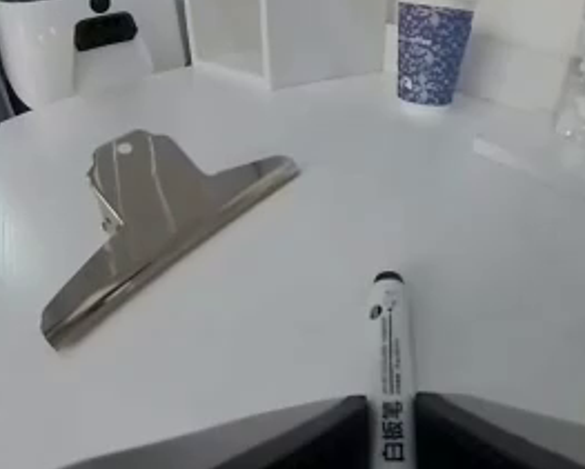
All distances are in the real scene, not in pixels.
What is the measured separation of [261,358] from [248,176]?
127 mm

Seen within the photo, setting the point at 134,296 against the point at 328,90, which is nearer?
the point at 134,296

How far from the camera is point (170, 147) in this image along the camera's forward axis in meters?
0.208

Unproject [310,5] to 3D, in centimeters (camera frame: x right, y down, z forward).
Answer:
(0.9, -30.9, 40.6)

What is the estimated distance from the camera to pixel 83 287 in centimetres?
15.5

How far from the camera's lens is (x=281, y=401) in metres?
0.117

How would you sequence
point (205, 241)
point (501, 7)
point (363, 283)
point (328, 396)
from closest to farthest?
point (328, 396) < point (363, 283) < point (205, 241) < point (501, 7)

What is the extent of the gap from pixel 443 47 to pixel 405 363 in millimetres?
313

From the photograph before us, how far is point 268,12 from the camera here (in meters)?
0.383

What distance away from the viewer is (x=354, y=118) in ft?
1.077

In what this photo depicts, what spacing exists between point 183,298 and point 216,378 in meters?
0.048

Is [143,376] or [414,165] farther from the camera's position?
[414,165]

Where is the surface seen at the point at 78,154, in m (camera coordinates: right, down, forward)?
(-0.218, -0.078, 0.327)

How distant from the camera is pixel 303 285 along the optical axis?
160 mm

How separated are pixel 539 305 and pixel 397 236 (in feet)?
0.277

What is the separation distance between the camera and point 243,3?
0.600 m

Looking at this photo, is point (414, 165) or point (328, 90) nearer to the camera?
point (414, 165)

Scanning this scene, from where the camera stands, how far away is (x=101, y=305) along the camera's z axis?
15.4cm

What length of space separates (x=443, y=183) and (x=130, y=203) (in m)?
0.198

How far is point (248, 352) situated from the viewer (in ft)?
0.445

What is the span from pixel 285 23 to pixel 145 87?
0.866ft

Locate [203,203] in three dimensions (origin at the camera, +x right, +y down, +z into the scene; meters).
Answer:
(-0.052, -0.018, 0.199)

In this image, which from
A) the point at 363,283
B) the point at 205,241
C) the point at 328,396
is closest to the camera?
the point at 328,396
